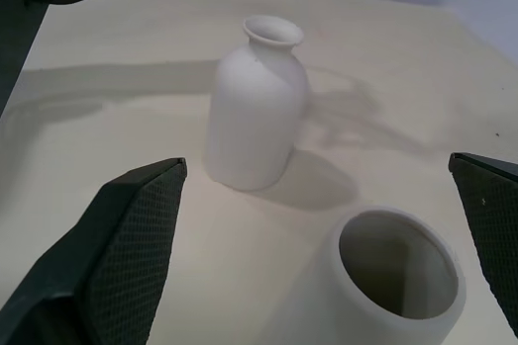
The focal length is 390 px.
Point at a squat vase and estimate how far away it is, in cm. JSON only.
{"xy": [258, 106], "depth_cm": 28.5}
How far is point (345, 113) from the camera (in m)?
0.463
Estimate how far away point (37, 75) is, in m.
0.390
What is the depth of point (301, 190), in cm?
35.2
